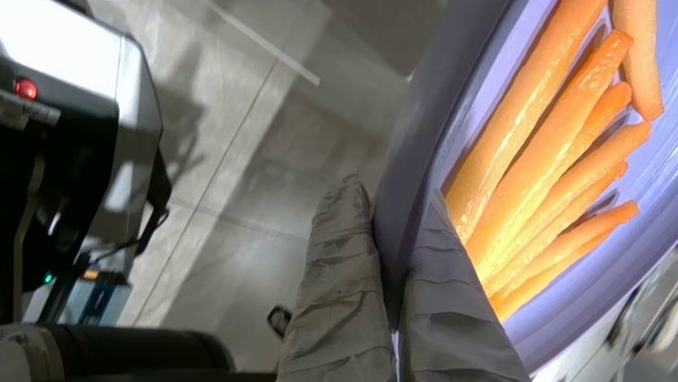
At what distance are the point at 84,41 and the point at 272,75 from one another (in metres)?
0.525

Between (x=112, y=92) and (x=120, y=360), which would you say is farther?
(x=112, y=92)

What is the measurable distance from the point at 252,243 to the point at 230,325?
0.257 metres

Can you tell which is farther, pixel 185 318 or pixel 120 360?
pixel 185 318

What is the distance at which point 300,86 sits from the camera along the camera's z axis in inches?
50.31

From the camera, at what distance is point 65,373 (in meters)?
0.360

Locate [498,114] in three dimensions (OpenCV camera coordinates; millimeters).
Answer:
(39, -19, 138)

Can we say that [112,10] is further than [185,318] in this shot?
No

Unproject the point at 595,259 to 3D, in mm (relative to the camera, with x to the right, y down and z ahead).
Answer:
(101, 27, 216)

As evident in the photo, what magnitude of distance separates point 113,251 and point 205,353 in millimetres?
480

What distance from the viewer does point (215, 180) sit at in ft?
4.067

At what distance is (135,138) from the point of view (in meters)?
0.832

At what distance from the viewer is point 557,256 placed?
0.186 meters

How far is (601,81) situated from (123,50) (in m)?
0.740

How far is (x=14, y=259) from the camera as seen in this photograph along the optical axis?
0.725 m

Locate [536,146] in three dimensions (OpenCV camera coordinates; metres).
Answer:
(0.053, -0.012, 0.149)

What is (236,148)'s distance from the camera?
1.243 m

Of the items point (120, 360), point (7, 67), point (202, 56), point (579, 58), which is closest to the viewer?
point (579, 58)

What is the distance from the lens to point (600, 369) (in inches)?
38.40

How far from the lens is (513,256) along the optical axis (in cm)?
16.7

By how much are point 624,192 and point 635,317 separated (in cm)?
89.8

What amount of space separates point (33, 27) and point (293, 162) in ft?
2.444

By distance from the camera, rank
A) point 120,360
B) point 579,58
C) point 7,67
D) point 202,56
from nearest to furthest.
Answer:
point 579,58 < point 120,360 < point 7,67 < point 202,56
